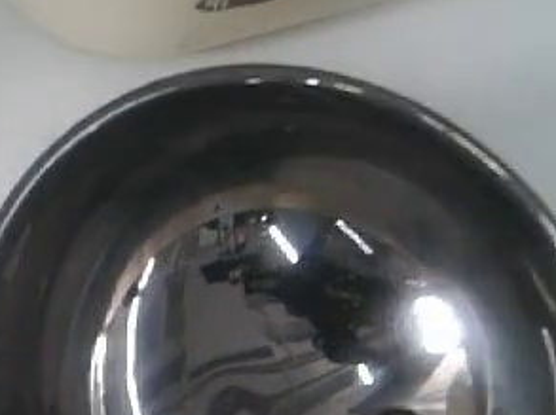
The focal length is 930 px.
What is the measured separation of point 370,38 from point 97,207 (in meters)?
0.125

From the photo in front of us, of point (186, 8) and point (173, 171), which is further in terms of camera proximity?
point (186, 8)

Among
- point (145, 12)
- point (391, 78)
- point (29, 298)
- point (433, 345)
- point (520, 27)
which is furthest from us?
point (520, 27)

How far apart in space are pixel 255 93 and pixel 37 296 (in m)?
0.055

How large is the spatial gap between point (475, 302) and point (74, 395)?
0.076m

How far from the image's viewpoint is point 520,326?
0.176 metres

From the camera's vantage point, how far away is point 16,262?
0.155m

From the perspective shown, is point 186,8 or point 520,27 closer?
point 186,8

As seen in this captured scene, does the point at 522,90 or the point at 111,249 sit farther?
the point at 522,90

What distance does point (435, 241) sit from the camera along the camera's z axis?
18.2 cm

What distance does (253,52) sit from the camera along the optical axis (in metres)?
0.252

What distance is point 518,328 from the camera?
0.176 metres

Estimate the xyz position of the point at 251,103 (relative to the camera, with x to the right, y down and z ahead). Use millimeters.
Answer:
(-5, -19, 175)

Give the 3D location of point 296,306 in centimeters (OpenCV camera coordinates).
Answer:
(0.4, 1.9, 17.9)

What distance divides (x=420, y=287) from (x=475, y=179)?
23 millimetres

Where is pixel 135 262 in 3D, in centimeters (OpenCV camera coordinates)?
(-2.7, 1.0, 17.4)

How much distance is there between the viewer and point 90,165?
6.43 inches

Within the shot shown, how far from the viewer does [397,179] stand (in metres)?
0.182

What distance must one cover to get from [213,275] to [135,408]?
2.9 cm

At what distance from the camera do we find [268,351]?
0.582 ft

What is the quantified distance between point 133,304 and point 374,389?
4.8 centimetres

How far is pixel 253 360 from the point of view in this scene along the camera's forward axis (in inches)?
6.94

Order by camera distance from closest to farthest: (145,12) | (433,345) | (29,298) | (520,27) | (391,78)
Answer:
(29,298)
(433,345)
(145,12)
(391,78)
(520,27)
